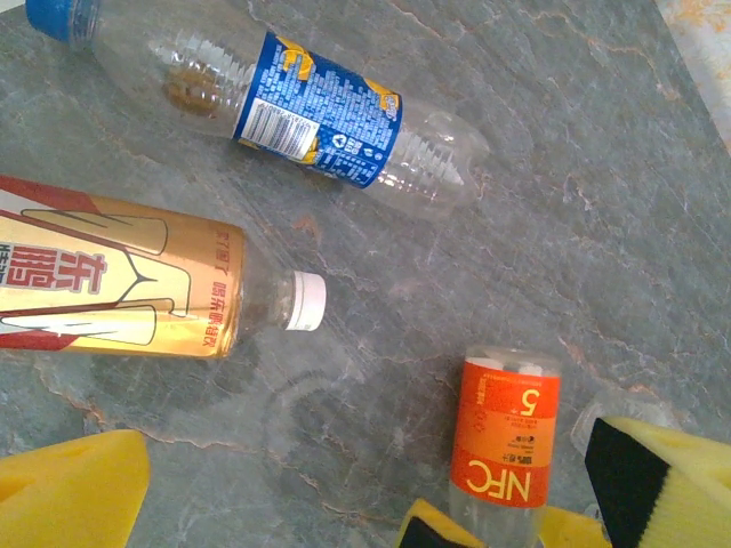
Locate the blue-labelled bottle in 3D relative to the camera. Output x, y, z in cm, where the axes are x right, y down, z forward.
[-7.4, -9.8, 20.6]
